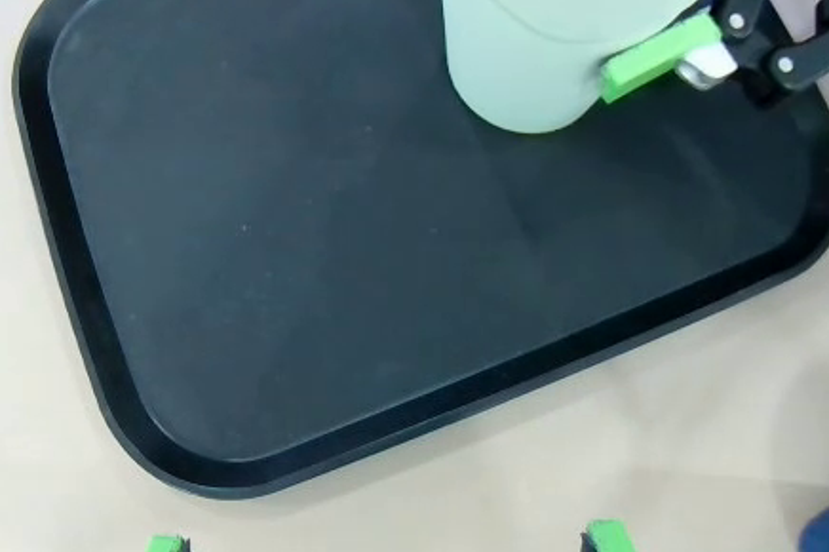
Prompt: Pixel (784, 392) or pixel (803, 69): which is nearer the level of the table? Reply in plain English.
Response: Pixel (784, 392) is lower.

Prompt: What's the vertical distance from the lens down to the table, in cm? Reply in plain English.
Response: The camera is at 28 cm.

